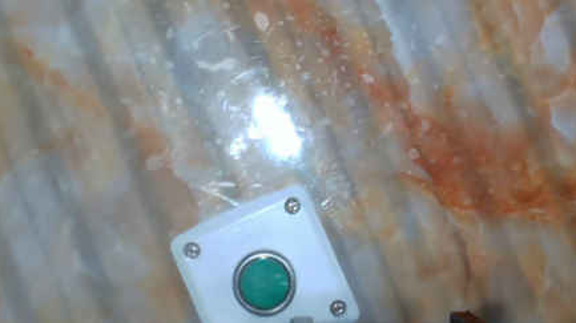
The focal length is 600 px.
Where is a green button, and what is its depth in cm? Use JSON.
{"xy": [265, 283], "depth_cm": 27.2}
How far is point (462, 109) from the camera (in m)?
0.361
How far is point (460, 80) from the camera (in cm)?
36.2
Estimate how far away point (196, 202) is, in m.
0.356
